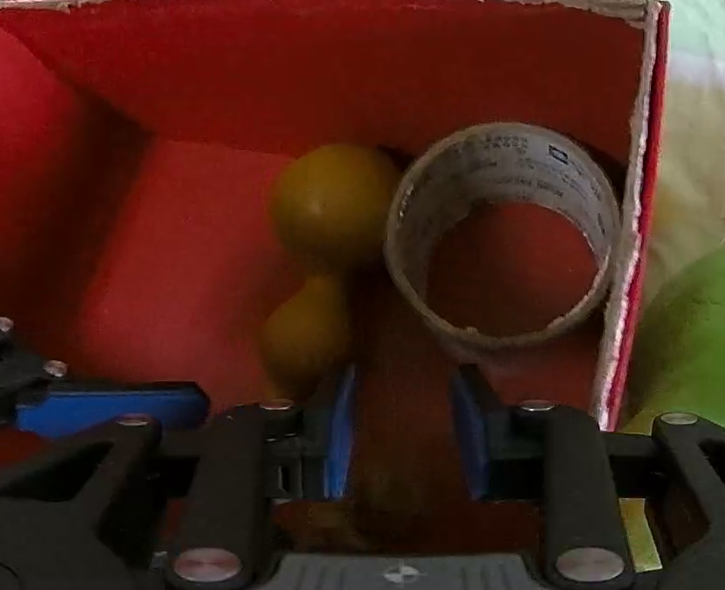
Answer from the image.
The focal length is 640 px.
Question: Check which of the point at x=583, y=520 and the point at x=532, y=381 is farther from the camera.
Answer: point at x=532, y=381

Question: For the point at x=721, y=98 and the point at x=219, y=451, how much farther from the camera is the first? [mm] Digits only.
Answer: 177

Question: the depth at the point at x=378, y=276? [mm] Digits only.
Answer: 286

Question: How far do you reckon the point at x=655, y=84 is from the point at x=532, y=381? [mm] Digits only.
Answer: 135

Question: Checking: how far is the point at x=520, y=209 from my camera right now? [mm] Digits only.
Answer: 276

